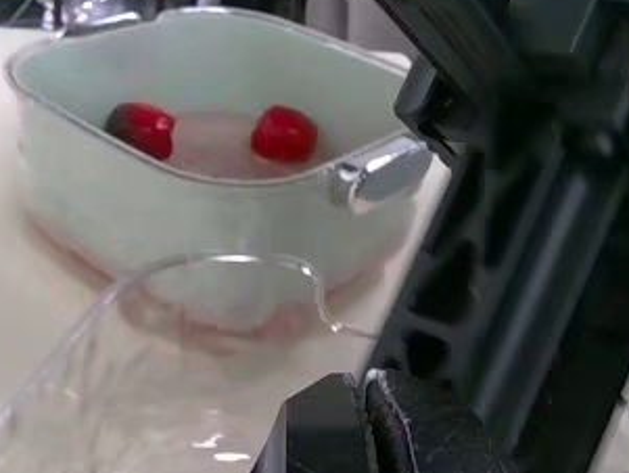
(1) Report the depth value at the surface at <506, 111>. No need to be exact.
Solution: 5 inches
(2) Which has the larger distance to the camera, the surface at <99, 201> or the surface at <174, 17>?
Solution: the surface at <174, 17>
(3) Need the closer of the surface at <416, 40> and the surface at <92, 206> to the camera.
Solution: the surface at <416, 40>
(4) is the surface at <168, 224> further away than 5.7 inches from cam
Return a boolean.
Solution: true
